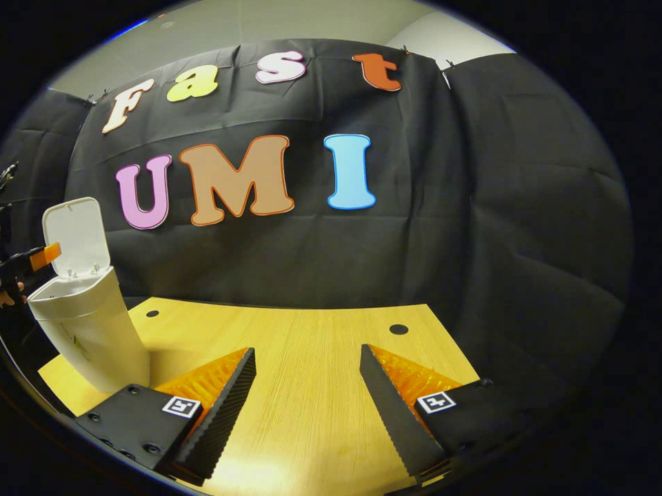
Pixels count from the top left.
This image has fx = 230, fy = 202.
In camera coordinates, pixel x=260, y=143 has a depth of 651 millimetres.
Pixel x=198, y=305 appears at a camera distance of 699 millimetres.
The estimated distance from pixel x=252, y=130 to pixel x=198, y=305 is 731 millimetres.
The estimated depth of pixel x=425, y=269 from the camera is 810 millimetres.
Along the camera's viewing axis, pixel x=252, y=130 is 641 millimetres out.
